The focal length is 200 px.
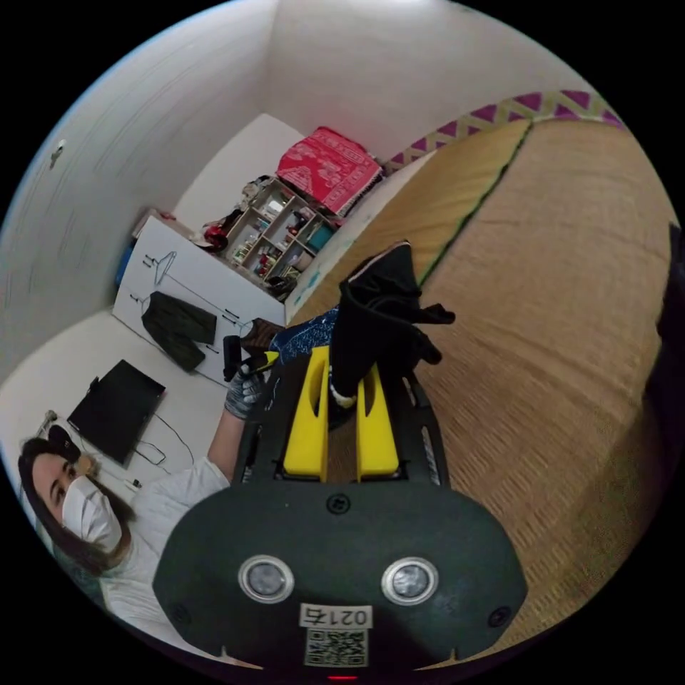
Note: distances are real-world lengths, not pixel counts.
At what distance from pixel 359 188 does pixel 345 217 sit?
386mm

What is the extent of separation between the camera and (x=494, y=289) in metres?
0.29

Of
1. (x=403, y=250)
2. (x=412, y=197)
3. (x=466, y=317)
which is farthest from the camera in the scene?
(x=412, y=197)

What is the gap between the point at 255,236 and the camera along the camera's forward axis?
2.18 meters

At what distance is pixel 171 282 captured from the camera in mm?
1596

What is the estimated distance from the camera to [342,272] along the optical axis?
3.364ft

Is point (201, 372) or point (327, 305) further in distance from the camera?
point (201, 372)

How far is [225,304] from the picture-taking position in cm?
190.8

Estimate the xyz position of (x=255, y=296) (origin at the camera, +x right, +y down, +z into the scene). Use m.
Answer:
(-0.948, -0.532, 1.979)

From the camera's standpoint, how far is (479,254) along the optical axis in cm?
35.4

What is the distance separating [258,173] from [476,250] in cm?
299.3

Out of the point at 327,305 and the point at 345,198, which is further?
the point at 345,198

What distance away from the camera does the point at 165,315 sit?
167.0 centimetres

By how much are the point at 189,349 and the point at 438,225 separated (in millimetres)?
2522

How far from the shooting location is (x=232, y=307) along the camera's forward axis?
1946 millimetres

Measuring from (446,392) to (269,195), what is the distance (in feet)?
9.24

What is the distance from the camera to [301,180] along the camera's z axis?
5.881 ft

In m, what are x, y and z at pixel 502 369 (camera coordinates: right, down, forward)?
(0.220, 0.031, 0.231)

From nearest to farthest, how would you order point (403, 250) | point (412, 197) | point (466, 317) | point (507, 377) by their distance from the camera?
point (507, 377)
point (466, 317)
point (403, 250)
point (412, 197)

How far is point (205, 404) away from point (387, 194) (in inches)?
106.15

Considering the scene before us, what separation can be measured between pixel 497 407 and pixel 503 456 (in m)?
0.06

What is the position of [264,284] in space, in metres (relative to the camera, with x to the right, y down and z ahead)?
(-0.942, -0.730, 2.195)

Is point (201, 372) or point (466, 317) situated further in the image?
point (201, 372)
